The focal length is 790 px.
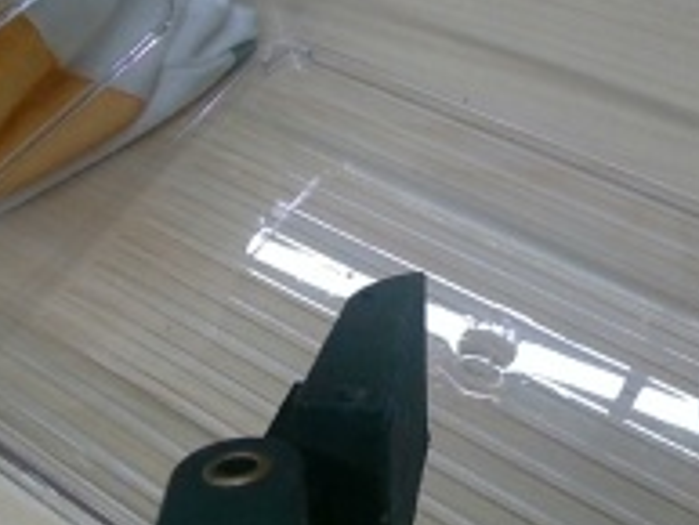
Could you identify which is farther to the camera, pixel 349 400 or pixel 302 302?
pixel 302 302

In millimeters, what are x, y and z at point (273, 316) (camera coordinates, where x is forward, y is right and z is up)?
(224, -20, -15)

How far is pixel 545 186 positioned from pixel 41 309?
14.8 centimetres

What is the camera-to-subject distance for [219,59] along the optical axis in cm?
27.6

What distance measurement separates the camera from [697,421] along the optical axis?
17.9 centimetres

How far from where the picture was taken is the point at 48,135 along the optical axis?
0.835 ft

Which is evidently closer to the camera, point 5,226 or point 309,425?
point 309,425

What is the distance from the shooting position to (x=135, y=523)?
0.200 metres

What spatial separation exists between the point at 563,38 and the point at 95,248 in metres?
0.163

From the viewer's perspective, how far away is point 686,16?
0.839 feet

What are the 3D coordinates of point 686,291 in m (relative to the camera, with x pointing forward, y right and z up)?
(0.199, 0.090, -0.008)

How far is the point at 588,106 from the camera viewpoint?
242 millimetres

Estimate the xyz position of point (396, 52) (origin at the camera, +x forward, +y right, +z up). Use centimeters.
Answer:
(27.4, 1.7, 7.2)

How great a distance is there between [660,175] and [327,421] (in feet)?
0.588

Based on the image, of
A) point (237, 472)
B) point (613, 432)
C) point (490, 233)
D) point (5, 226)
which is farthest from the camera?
point (5, 226)

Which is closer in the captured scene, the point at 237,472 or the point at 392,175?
the point at 237,472

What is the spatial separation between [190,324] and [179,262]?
22 millimetres

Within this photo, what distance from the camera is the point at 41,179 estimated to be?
0.860 feet

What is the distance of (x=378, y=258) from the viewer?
227 millimetres

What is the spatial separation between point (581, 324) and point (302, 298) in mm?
77

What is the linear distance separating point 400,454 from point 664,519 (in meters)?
0.118

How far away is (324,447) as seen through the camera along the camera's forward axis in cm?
7.4

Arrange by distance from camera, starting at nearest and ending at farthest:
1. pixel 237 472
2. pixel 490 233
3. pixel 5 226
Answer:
1. pixel 237 472
2. pixel 490 233
3. pixel 5 226
